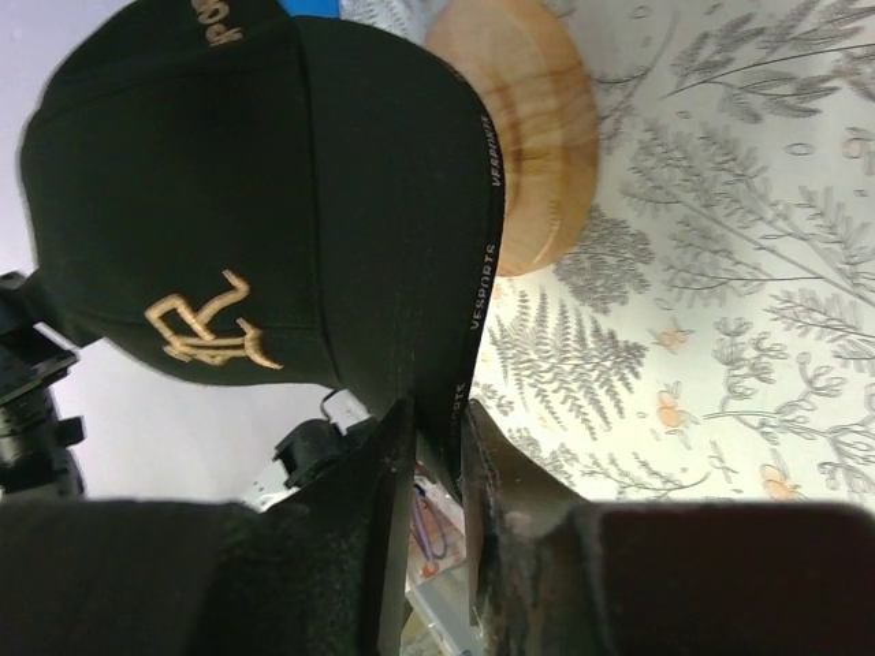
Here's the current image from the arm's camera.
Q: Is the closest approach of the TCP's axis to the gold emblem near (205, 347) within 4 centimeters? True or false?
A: False.
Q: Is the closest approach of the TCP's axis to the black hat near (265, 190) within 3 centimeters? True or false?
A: False.
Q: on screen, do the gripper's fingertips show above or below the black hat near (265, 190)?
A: Below.
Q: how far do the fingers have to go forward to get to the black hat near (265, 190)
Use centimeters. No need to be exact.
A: 7
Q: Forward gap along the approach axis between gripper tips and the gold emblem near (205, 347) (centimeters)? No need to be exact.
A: 4
